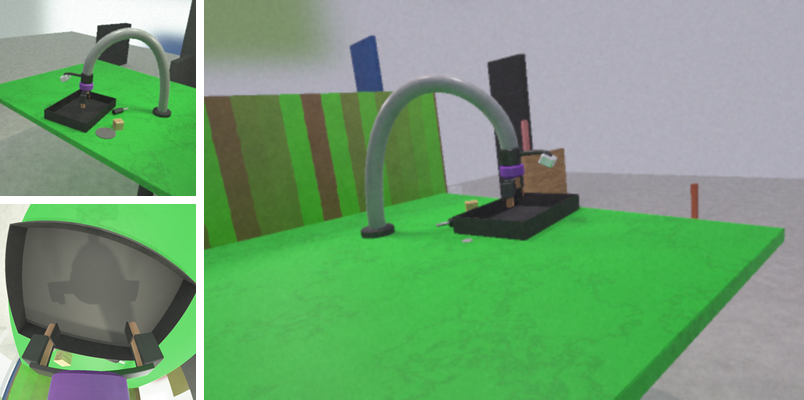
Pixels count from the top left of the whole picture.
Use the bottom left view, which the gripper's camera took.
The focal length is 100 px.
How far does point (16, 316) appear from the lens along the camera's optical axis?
147 mm

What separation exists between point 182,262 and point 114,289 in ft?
0.487

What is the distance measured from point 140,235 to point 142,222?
2.4 centimetres

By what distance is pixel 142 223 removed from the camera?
0.102 m

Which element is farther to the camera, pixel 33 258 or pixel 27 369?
pixel 27 369

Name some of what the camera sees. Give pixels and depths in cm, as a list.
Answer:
- tray (91, 287): 15.2 cm
- block (63, 358): 22.0 cm

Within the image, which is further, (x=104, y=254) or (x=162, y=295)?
(x=162, y=295)

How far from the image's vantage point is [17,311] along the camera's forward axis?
0.492ft

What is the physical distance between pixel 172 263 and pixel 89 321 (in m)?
0.170

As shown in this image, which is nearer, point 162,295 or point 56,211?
point 56,211

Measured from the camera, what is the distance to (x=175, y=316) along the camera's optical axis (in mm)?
144

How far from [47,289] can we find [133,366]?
38.8 centimetres

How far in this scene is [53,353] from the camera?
0.263m

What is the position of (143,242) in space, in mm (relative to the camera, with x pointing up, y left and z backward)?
(91, -70, -117)

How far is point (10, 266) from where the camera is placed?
0.100 metres

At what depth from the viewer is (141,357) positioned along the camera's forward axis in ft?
0.250

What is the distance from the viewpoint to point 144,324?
190 mm

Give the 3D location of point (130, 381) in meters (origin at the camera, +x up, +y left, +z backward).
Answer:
(-0.496, -0.205, -0.440)
